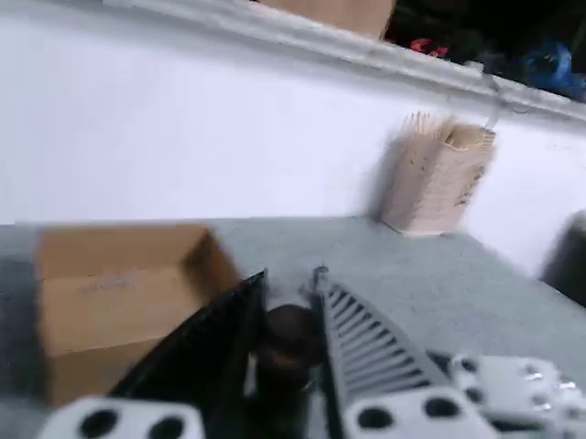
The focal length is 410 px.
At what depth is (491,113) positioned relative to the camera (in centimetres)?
77.6

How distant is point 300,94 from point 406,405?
1.729 ft

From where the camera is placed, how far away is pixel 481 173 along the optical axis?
761 mm

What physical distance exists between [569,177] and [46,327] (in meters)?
1.13

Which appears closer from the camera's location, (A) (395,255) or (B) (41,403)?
(B) (41,403)

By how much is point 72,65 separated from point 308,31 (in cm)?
26.9

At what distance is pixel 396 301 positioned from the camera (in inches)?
19.82

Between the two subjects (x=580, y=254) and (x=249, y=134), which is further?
(x=580, y=254)

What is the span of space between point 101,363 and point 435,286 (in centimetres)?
43.5

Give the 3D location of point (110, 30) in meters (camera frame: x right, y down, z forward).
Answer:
(-0.181, -0.187, 0.411)

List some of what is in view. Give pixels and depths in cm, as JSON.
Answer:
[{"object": "bolt", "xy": [287, 331], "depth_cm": 11.2}]

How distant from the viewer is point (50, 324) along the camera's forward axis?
0.34m

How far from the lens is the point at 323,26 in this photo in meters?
0.53

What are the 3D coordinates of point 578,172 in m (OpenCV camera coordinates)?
(0.713, -0.116, 1.034)

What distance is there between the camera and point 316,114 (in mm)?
591

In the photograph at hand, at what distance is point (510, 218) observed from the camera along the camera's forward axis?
94.4 cm

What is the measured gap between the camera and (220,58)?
483mm

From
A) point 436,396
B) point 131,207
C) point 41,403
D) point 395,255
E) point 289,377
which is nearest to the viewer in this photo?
point 436,396
